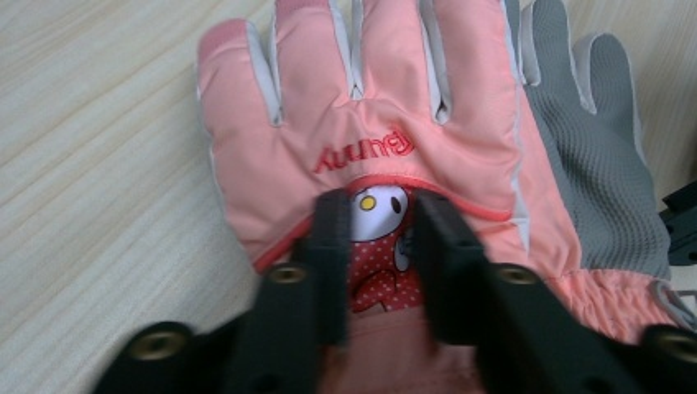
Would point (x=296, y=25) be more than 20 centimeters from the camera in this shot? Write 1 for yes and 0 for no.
0
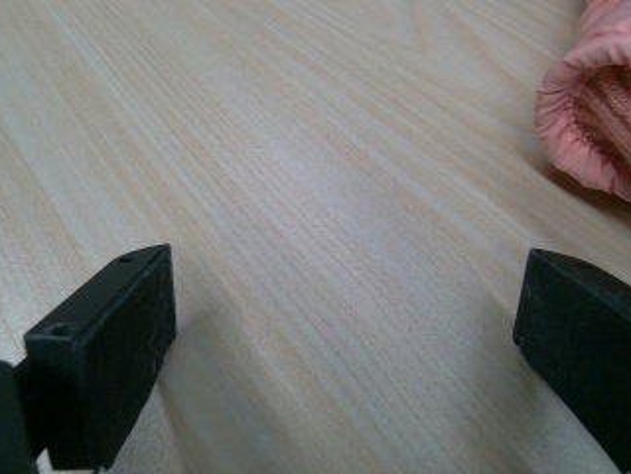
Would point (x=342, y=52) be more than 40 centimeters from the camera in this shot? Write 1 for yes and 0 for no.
0
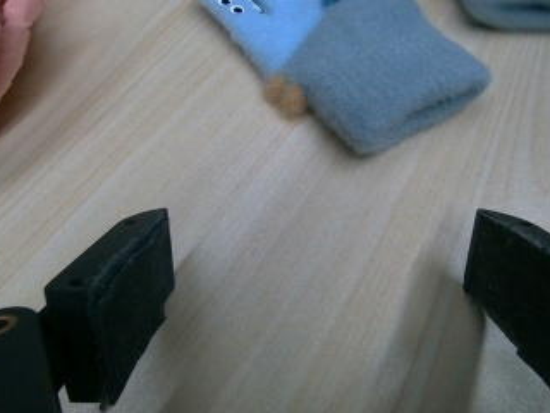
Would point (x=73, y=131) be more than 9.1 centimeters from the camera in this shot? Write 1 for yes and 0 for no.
1
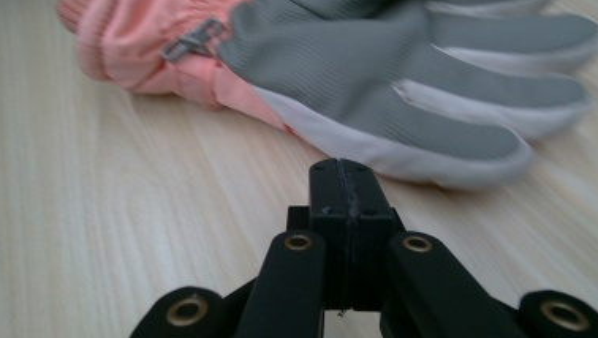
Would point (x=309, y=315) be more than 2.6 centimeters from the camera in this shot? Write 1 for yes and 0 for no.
1
